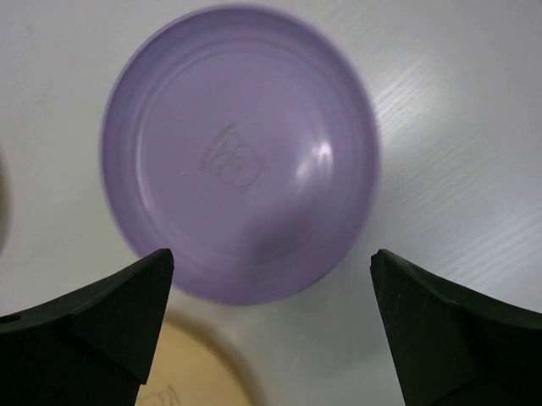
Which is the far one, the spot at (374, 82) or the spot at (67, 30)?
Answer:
Probably the spot at (67, 30).
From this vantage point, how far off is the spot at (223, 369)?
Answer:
26.4 centimeters from the camera.
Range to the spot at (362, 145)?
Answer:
21.2 centimeters or so.
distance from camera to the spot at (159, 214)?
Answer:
Depth: 25.7 centimeters.
